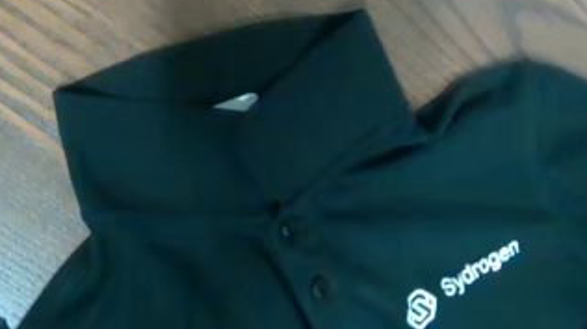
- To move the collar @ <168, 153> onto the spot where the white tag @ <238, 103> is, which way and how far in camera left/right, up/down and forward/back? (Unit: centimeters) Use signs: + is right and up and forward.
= [+3.6, +2.8, +2.1]
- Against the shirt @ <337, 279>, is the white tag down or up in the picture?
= up
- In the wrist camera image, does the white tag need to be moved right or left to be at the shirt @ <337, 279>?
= right
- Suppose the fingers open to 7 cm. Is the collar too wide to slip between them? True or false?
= true
